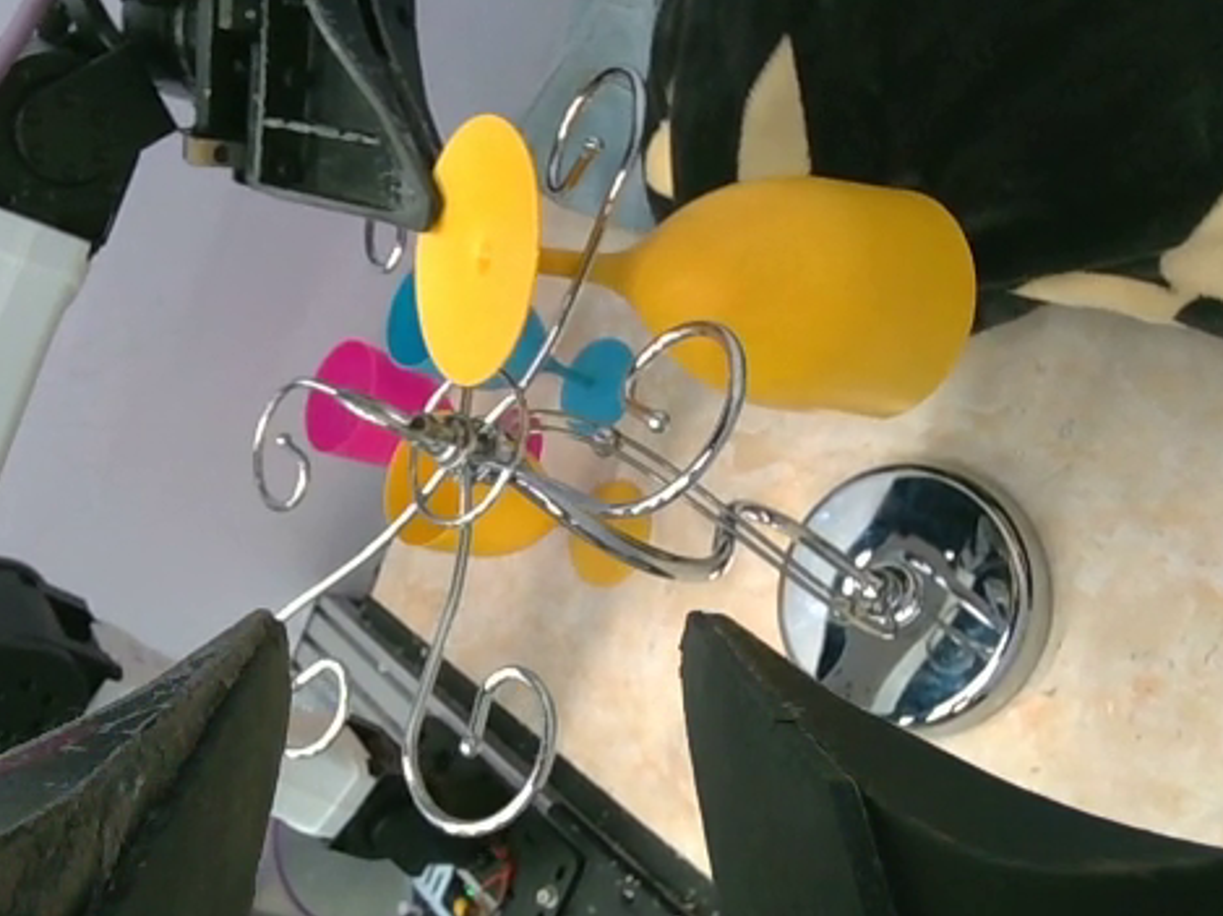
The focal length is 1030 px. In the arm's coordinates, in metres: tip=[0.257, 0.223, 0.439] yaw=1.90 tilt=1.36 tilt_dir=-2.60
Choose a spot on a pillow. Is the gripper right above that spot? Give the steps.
Pillow: at (1086, 50)
Where the gripper would land: (1212, 817)
Error right in the picture ≈ 0.059 m, after correcting for the viewing angle (in raw pixels, the point is left of the landing spot)
Error up in the picture ≈ 0.248 m
Picture right, in the arm's axes = (cos(yaw), sin(yaw)) = (cos(1.90), sin(1.90)) = (-0.323, 0.946)
Picture up, in the arm's axes = (-sin(yaw), cos(yaw)) = (-0.946, -0.323)
Move = error right × picture right + error up × picture up = 0.059 × (-0.323, 0.946) + 0.248 × (-0.946, -0.323) = (-0.254, -0.024) m
New position = tip + move = (0.257, 0.223) + (-0.254, -0.024) = (0.003, 0.199) m
Length of the move = √((-0.254)² + (-0.024)²) = 0.255 m
Lined up (within 0.02 m)? 0.255 ≥ 0.02, so no
